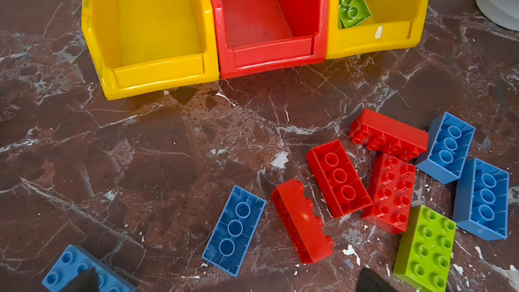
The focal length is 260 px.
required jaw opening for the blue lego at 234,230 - 0.03 metres.
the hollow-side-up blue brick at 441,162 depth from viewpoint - 0.26 metres.
